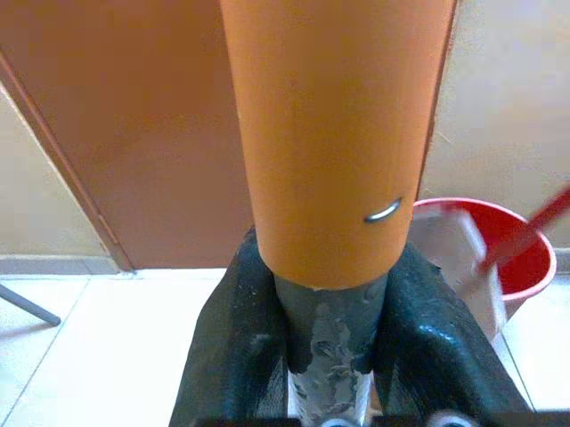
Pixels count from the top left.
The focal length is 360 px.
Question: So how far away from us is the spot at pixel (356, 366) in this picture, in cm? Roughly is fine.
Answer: 7 centimeters

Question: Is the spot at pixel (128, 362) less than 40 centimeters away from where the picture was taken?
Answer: no

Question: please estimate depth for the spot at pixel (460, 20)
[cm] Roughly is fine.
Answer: 58 centimeters

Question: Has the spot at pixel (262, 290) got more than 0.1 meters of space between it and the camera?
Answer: no

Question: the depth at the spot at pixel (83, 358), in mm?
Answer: 881 millimeters

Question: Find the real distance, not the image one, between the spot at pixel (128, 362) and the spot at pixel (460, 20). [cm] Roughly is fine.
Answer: 99 centimeters

